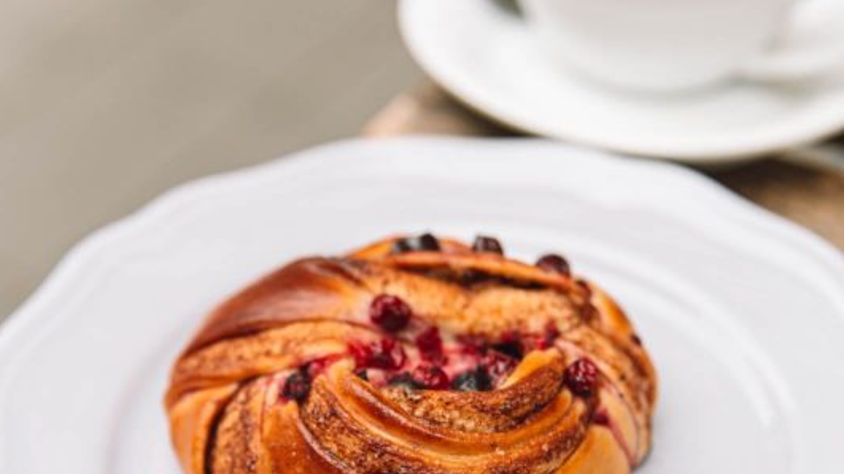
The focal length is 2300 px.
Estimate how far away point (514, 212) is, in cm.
63.1
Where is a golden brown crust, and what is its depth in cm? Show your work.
Pixel: (404, 441)
Edge pixels: (170, 417), (647, 427)
Span in pixels = √((647 - 170)² + (427 - 417)²) = 477 px
Real span ≈ 11.0 cm
Distance = focal length × real span / span in pixels = 2300 × 11.0 / 477 = 53.0 cm
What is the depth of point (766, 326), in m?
0.587
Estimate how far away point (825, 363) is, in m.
0.573
